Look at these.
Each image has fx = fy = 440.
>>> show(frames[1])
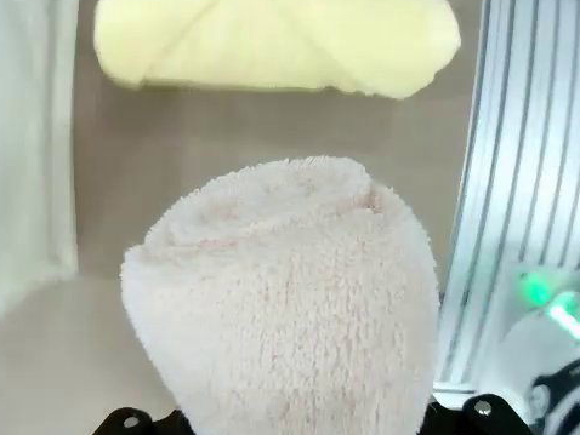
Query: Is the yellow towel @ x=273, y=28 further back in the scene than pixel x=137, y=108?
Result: No
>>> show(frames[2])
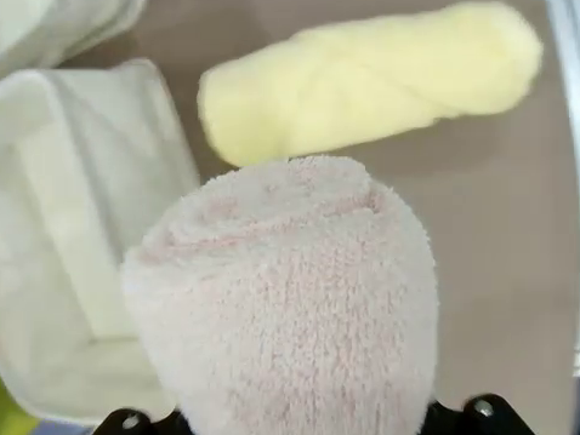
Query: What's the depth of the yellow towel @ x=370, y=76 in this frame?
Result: About 26 centimeters
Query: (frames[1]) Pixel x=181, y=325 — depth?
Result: About 8 centimeters
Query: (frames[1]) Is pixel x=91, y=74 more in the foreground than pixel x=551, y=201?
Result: Yes
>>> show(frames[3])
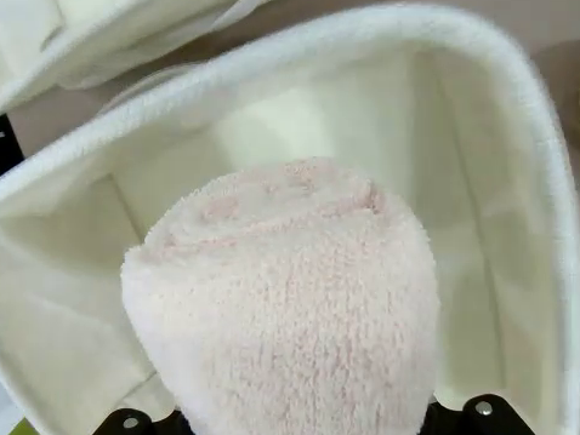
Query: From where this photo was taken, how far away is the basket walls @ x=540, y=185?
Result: About 9 centimeters
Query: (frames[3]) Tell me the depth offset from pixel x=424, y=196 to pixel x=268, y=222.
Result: About -13 centimeters
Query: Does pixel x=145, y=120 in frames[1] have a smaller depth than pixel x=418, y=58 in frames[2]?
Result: No
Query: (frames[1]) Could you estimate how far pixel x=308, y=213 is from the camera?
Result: About 9 centimeters
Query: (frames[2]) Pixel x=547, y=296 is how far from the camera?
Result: About 33 centimeters
